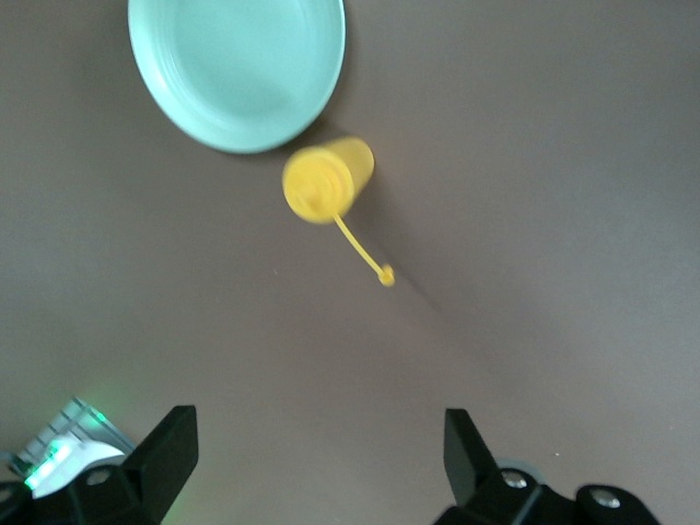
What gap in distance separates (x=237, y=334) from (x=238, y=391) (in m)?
0.081

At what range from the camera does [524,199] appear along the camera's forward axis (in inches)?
15.40

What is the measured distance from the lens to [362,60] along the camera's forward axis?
376 mm

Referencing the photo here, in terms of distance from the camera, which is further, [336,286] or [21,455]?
[21,455]

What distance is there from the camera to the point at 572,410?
456mm

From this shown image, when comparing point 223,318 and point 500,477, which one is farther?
point 223,318

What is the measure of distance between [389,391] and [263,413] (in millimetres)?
168

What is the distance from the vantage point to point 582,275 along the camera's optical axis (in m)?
0.405

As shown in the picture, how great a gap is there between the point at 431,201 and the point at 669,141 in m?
0.205

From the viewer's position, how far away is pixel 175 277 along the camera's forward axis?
0.487m

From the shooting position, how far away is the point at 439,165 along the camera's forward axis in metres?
0.395

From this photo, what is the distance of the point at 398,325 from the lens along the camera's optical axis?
0.456 meters

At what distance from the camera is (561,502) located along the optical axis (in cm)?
10.2

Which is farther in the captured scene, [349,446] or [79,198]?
[349,446]

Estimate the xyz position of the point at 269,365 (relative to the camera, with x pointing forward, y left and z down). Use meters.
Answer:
(0.505, 0.099, 0.121)

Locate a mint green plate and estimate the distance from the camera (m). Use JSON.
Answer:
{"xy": [235, 66], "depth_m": 0.393}

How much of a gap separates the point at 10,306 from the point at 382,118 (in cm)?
53.4

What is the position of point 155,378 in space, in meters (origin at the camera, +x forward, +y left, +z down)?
(0.545, 0.255, 0.148)

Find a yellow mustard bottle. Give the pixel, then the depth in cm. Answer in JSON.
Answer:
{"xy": [326, 181], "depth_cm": 26.9}
